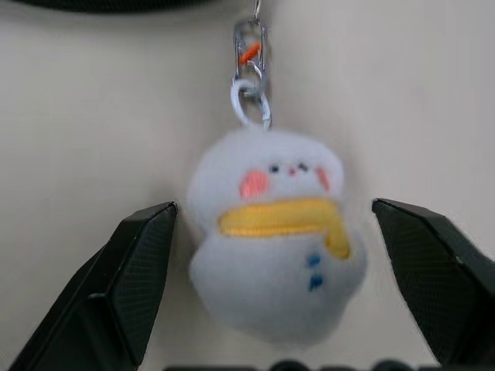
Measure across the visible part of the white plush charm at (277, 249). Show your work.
Actual size ≈ 6.3 cm
Edge pixels: (272, 130), (281, 342)
Size in the image = √((281 − 272)² + (342 − 130)²) = 212 px
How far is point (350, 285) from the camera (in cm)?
9.1
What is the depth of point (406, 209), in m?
0.084
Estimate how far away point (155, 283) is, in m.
0.080
